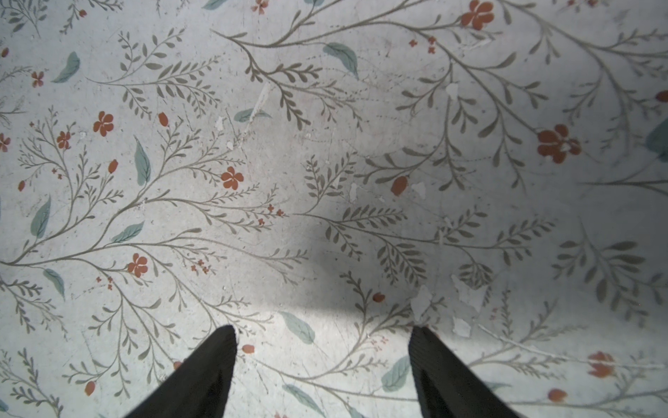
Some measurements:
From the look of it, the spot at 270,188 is fifteen centimetres from the camera.
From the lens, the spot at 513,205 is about thirteen centimetres away.
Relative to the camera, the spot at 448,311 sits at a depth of thirteen centimetres.
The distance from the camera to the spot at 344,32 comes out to fourteen centimetres.
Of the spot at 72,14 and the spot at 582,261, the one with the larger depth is the spot at 72,14.
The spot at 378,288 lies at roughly fourteen centimetres from the camera.
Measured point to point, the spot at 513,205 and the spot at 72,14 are thirty-two centimetres apart.
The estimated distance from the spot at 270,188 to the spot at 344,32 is ten centimetres.
